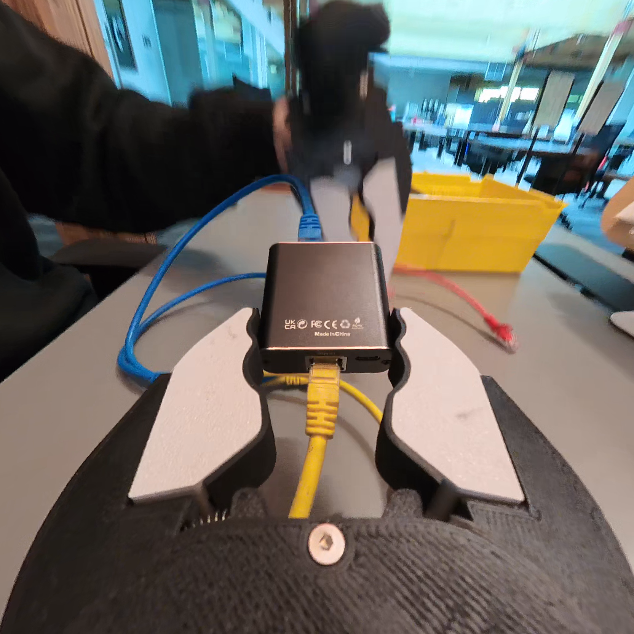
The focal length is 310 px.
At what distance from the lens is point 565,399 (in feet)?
0.795

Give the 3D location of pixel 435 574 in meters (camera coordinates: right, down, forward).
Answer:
(0.018, 0.039, 0.044)

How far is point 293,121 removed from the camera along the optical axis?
0.742 ft

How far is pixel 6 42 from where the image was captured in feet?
0.939

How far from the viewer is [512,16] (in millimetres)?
5014

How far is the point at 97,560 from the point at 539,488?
3.24 inches

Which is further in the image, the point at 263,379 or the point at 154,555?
the point at 263,379

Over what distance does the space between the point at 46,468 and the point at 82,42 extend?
91.3cm

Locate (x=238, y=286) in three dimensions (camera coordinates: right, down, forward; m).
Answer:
(-0.093, -0.036, 0.371)

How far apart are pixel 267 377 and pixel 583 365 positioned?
293 mm

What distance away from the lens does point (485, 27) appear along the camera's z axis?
5128 mm

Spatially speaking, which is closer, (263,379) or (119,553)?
(119,553)

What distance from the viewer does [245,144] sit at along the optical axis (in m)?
0.303

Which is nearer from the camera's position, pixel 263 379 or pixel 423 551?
pixel 423 551

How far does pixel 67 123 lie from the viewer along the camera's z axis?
31.7cm

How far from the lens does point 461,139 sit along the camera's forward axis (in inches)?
155.61

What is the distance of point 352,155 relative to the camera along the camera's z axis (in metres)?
0.229

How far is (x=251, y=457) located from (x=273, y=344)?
1.97 inches

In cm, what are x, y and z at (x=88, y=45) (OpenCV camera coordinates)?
(-49.7, -59.1, 71.2)

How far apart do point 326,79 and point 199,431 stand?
0.210 meters

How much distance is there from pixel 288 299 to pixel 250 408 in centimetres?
5.7
